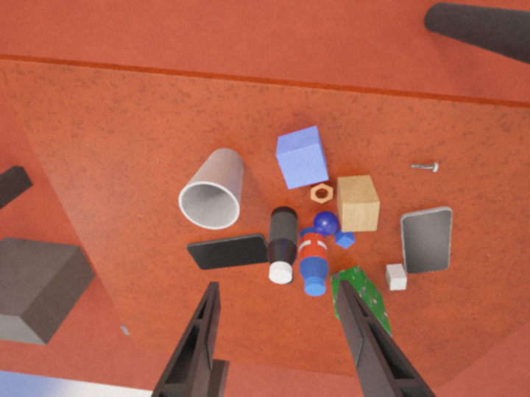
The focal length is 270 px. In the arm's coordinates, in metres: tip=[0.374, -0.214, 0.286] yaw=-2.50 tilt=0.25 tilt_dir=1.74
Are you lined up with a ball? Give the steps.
Ball: pixel (325, 223)
Where the gripper would land: (290, 106)
Error right in the picture ~ 0.065 m
Error up in the picture ~ -0.165 m
Picture right, in the arm's axes = (cos(yaw), sin(yaw)) = (cos(-2.50), sin(-2.50)) = (-0.801, -0.598)
Picture up, in the arm's axes = (-sin(yaw), cos(yaw)) = (0.598, -0.801)
Move = error right * picture right + error up * picture up = 0.065 * (-0.801, -0.598) + (-0.165) * (0.598, -0.801) = (-0.151, 0.093) m
Goal = tip + move = (0.374, -0.214) + (-0.151, 0.093) = (0.223, -0.121) m
Distance to move = sqrt((-0.151)**2 + 0.093**2) = 0.177 m
Lined up (within 0.02 m)? 0.177 >= 0.02, so no
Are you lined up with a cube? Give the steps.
Cube: pixel (302, 158)
Where the gripper would land: (290, 106)
Error right in the picture ~ 0.018 m
Error up in the picture ~ -0.044 m
Picture right, in the arm's axes = (cos(yaw), sin(yaw)) = (cos(-2.50), sin(-2.50)) = (-0.801, -0.598)
Picture up, in the arm's axes = (-sin(yaw), cos(yaw)) = (0.598, -0.801)
Move = error right * picture right + error up * picture up = 0.018 * (-0.801, -0.598) + (-0.044) * (0.598, -0.801) = (-0.041, 0.024) m
Goal = tip + move = (0.374, -0.214) + (-0.041, 0.024) = (0.333, -0.190) m
Distance to move = sqrt((-0.041)**2 + 0.024**2) = 0.048 m
Lined up (within 0.02 m)? 0.048 >= 0.02, so no
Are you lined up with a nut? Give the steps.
Nut: pixel (322, 195)
Where the gripper would land: (290, 106)
Error right in the picture ~ 0.059 m
Error up in the picture ~ -0.131 m
Picture right, in the arm's axes = (cos(yaw), sin(yaw)) = (cos(-2.50), sin(-2.50)) = (-0.801, -0.598)
Picture up, in the arm's axes = (-sin(yaw), cos(yaw)) = (0.598, -0.801)
Move = error right * picture right + error up * picture up = 0.059 * (-0.801, -0.598) + (-0.131) * (0.598, -0.801) = (-0.126, 0.070) m
Goal = tip + move = (0.374, -0.214) + (-0.126, 0.070) = (0.248, -0.144) m
Distance to move = sqrt((-0.126)**2 + 0.070**2) = 0.144 m
Lined up (within 0.02 m)? 0.144 >= 0.02, so no
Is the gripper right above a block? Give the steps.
Block: pixel (357, 204)
Where the gripper would land: (290, 106)
Error right in the picture ~ 0.095 m
Error up in the picture ~ -0.101 m
Picture right, in the arm's axes = (cos(yaw), sin(yaw)) = (cos(-2.50), sin(-2.50)) = (-0.801, -0.598)
Picture up, in the arm's axes = (-sin(yaw), cos(yaw)) = (0.598, -0.801)
Move = error right * picture right + error up * picture up = 0.095 * (-0.801, -0.598) + (-0.101) * (0.598, -0.801) = (-0.136, 0.024) m
Goal = tip + move = (0.374, -0.214) + (-0.136, 0.024) = (0.238, -0.190) m
Distance to move = sqrt((-0.136)**2 + 0.024**2) = 0.138 m
Lined up (within 0.02 m)? 0.138 >= 0.02, so no
